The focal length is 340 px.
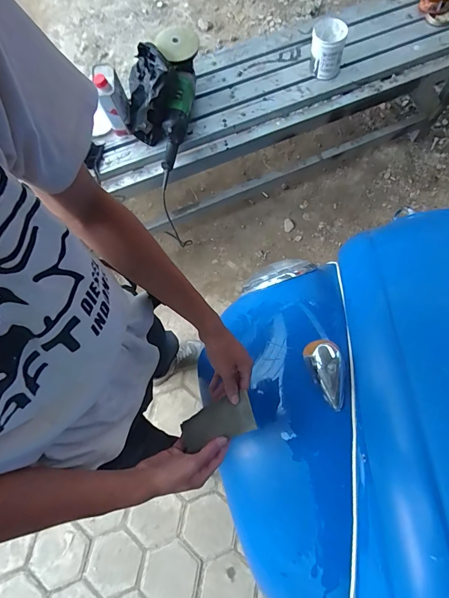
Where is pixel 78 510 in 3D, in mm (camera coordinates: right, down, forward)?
(-167, 245, 421)

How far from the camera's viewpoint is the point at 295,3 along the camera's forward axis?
72.74 inches

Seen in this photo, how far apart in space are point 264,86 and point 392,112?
2.987 ft

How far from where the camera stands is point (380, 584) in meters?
0.539

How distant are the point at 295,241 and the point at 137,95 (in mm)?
859

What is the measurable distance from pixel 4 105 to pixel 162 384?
4.127 feet

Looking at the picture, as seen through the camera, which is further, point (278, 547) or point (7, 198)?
point (278, 547)

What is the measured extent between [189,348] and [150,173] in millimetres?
669

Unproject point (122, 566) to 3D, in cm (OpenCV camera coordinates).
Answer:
(-34.9, 94.1, 126.4)

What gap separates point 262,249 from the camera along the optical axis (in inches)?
61.98

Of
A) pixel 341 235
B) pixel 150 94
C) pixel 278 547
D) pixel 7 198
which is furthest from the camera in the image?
pixel 341 235

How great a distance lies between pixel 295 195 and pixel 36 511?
5.038 feet

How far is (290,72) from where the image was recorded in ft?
3.805

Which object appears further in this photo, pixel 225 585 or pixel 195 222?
pixel 195 222

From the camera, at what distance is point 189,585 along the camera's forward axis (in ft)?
3.998

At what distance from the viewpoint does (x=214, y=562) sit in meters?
1.224

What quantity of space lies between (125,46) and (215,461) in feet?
7.095

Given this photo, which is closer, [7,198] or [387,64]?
[7,198]

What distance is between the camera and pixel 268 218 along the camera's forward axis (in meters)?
1.610

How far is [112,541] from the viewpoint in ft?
4.230

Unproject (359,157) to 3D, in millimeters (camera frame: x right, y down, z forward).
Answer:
(651, -680, 1538)

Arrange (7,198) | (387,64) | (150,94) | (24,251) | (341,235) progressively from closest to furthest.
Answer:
(7,198) < (24,251) < (150,94) < (387,64) < (341,235)

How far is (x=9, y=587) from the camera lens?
1.288 meters
